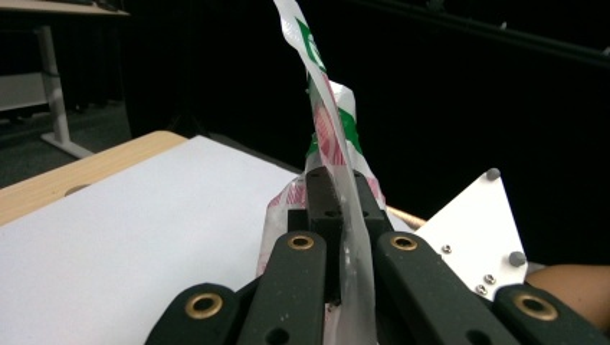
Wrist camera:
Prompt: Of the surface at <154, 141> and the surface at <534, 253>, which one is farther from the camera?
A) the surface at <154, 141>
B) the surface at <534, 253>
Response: B)

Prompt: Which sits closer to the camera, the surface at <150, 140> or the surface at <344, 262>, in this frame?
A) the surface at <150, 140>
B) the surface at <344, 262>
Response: B)

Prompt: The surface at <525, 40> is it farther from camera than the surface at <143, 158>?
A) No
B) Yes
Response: B)

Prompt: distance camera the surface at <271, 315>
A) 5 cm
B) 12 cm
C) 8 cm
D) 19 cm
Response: A)

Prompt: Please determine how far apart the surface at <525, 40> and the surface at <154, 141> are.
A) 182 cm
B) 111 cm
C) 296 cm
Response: B)

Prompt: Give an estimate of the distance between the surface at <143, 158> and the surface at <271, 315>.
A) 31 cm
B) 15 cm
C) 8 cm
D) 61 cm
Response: D)

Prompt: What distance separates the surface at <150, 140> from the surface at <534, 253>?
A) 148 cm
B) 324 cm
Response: A)

